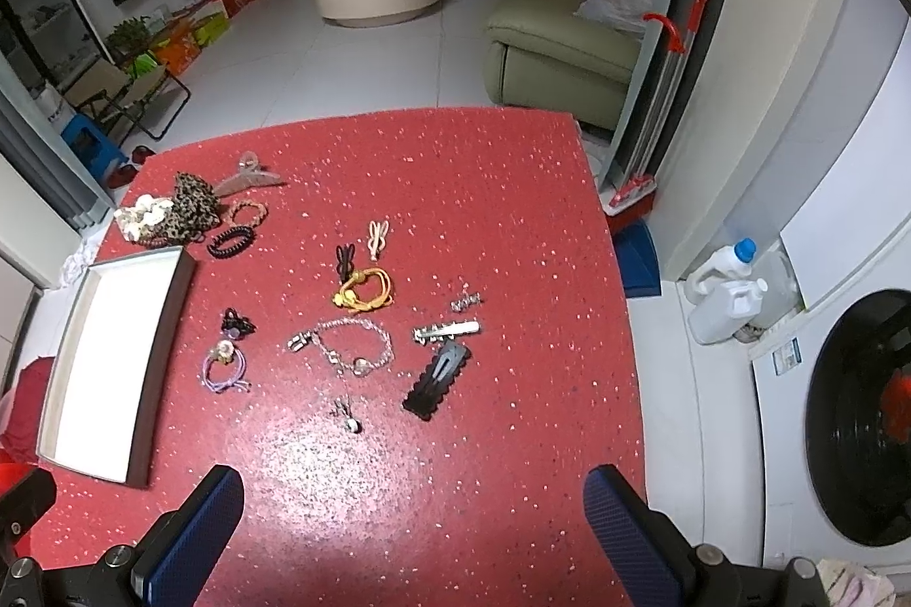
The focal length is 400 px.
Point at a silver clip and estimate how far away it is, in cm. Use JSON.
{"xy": [445, 330], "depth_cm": 38.9}
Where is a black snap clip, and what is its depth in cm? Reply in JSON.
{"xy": [436, 380], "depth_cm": 37.0}
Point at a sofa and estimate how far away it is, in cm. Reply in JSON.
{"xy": [553, 44], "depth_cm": 78.3}
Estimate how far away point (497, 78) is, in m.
1.01
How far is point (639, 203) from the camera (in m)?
0.96
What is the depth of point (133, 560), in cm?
6.2
